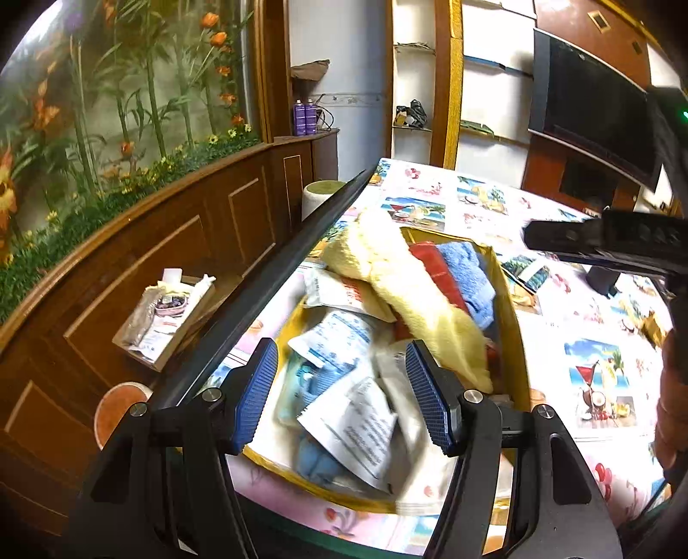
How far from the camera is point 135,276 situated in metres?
0.664

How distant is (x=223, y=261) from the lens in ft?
3.629

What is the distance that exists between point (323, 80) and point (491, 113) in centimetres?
109.2

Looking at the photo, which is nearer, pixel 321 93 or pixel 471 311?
pixel 471 311

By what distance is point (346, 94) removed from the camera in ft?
4.654

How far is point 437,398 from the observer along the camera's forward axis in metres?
0.078

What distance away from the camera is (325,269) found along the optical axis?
0.850ft

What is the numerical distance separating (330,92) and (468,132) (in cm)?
92.5

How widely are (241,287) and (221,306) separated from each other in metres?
0.034

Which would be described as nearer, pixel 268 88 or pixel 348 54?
pixel 268 88

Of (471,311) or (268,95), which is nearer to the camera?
(471,311)

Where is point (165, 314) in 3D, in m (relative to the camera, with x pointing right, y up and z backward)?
(-0.457, -0.085, -0.581)

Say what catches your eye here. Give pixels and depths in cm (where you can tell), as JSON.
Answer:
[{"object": "red cloth", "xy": [434, 266], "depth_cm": 24.7}, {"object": "orange bowl", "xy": [115, 409]}, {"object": "blue towel", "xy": [473, 274], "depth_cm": 23.9}, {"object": "yellow-rimmed box", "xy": [509, 337], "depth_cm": 19.1}, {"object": "wooden cabinet", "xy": [172, 240], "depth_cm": 79.2}, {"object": "yellow towel", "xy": [399, 280], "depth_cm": 19.1}]

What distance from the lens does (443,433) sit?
0.221 feet

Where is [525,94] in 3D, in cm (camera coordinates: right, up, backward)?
(110.5, 112.0, -98.9)

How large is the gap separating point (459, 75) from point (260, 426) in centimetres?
170.6

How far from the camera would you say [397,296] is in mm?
179

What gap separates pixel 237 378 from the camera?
0.085 meters
